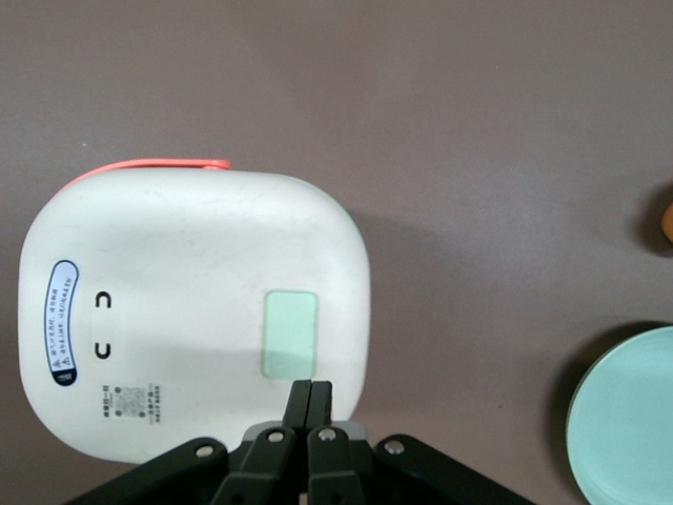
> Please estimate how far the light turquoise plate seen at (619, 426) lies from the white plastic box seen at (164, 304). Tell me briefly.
Roughly 40.6 cm.
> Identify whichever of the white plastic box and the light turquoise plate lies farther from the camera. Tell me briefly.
The more distant is the light turquoise plate.
